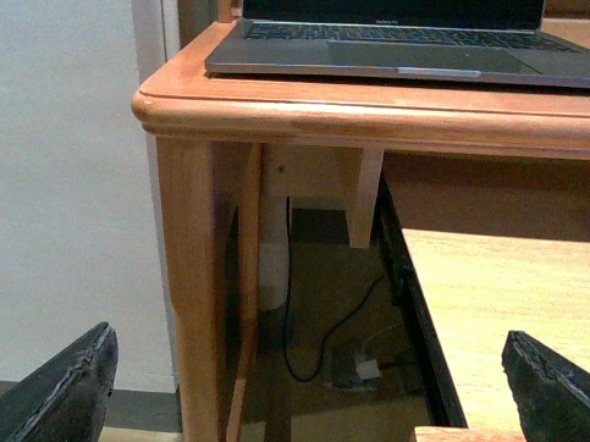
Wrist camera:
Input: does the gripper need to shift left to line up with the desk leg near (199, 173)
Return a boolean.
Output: true
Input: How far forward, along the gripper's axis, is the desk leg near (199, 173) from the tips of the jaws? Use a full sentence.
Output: Looking down the gripper's axis, the fingertips are behind the desk leg near (199, 173) by 0.22 metres.
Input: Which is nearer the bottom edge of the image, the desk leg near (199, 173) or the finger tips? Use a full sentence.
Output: The finger tips are closer to the bottom edge than the desk leg near (199, 173).
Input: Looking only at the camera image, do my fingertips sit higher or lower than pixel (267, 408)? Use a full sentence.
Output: In the camera image, the fingertips appear higher than pixel (267, 408).
